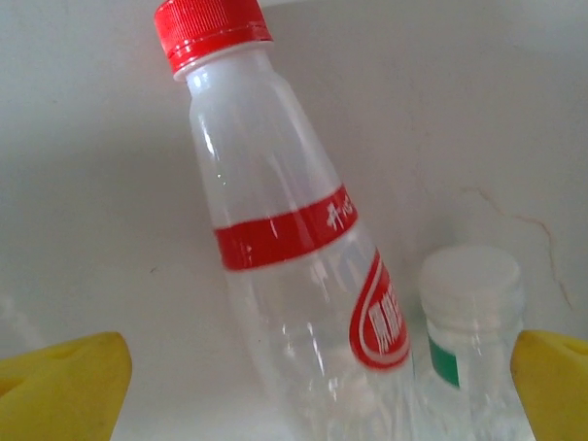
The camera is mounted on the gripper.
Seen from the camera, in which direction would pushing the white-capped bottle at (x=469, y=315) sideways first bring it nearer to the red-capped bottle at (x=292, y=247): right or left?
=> Left.
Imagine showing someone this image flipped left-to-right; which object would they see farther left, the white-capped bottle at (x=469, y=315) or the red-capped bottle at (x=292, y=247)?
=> The white-capped bottle.
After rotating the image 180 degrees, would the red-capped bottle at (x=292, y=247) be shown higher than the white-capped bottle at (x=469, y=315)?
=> No.
